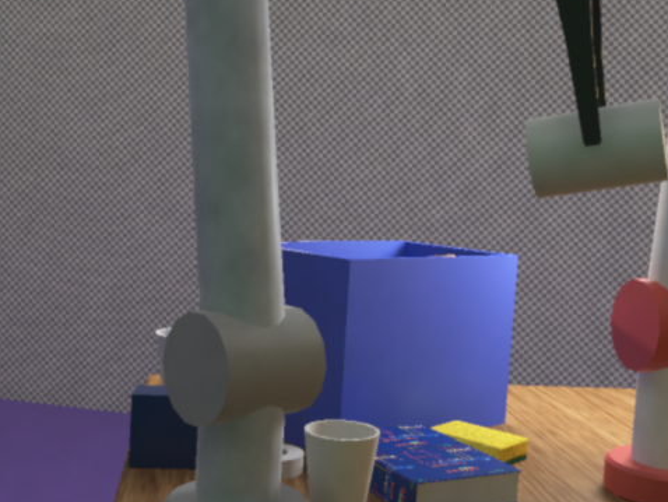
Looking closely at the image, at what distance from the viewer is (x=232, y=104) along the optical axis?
2.597 feet

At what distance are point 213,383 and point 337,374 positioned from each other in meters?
0.316

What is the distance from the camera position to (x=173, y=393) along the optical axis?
80.5 cm

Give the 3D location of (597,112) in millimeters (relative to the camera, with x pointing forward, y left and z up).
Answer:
(537, -146, 77)

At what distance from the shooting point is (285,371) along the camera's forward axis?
787 millimetres

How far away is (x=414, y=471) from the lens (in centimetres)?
92.9

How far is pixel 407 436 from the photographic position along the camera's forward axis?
1.051m

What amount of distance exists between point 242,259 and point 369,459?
8.88 inches

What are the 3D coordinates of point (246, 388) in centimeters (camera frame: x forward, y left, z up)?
(76.3, 6.8, -10.6)

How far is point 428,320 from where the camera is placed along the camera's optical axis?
3.754ft

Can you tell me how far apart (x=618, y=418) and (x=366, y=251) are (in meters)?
0.415

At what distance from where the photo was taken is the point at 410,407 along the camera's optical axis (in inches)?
44.80

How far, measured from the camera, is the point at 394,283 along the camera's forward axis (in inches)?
43.24

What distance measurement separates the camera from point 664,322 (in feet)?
3.096

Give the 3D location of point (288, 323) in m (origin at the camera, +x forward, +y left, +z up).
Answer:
(0.807, 0.037, -0.060)
